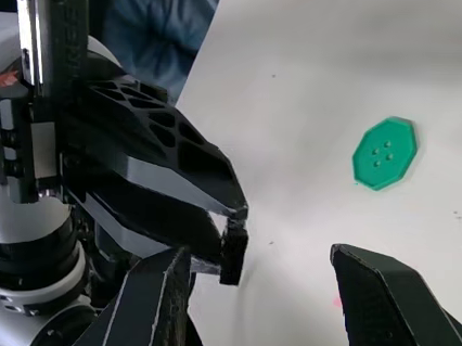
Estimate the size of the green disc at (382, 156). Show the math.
Real size ≈ 4.4 cm
Edge pixels: (366, 186), (403, 120)
Size in pixels = √((403 - 366)² + (186 - 120)²) = 76 px
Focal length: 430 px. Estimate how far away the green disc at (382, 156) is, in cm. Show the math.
Depth = focal length × real size / size in pixels = 430 × 4.4 / 76 = 24.9 cm
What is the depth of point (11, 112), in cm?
12.7
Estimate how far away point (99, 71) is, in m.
0.144
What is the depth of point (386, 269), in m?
0.077
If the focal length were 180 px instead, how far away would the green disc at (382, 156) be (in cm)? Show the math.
Depth = focal length × real size / size in pixels = 180 × 4.4 / 76 = 10.4 cm
